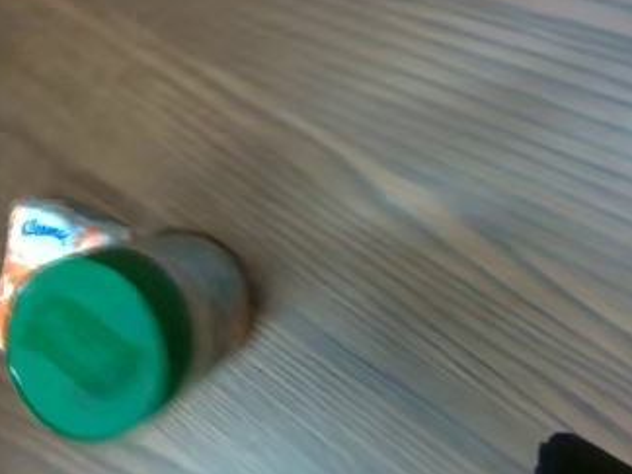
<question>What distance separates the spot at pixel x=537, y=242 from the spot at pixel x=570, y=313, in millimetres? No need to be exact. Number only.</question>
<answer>29</answer>
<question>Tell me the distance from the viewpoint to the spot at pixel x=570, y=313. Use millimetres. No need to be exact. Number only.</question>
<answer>246</answer>
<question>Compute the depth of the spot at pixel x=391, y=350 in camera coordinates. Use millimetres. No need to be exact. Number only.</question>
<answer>266</answer>
